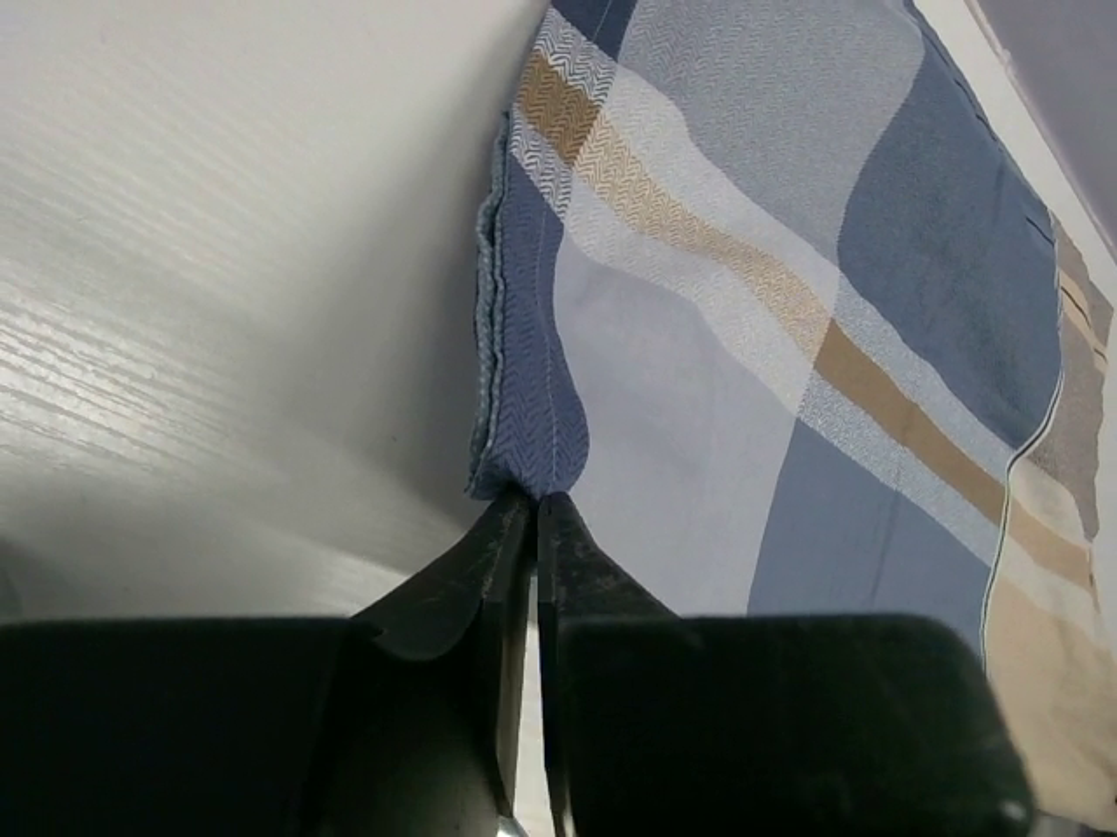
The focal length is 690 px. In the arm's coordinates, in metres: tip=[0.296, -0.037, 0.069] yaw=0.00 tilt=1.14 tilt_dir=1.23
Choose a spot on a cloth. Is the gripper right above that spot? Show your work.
Cloth: at (793, 330)
Spot straight below the gripper: (427, 509)
Gap right in the picture ≈ 0.167 m
Gap up in the picture ≈ 0.079 m
Picture right, in the arm's axes = (cos(yaw), sin(yaw)) = (cos(0.00), sin(0.00)) = (1.000, 0.000)
Picture up, in the arm's axes = (-sin(yaw), cos(yaw)) = (0.000, 1.000)
Move = gap right · picture right + gap up · picture up = 0.167 · (1.000, 0.000) + 0.079 · (0.000, 1.000) = (0.167, 0.079) m
Goal = tip + move = (0.296, -0.037) + (0.167, 0.079) = (0.463, 0.042) m
Distance to move = √(0.167² + 0.079²) = 0.185 m
Lined up (within 0.02 m)? 0.185 ≥ 0.02, so no
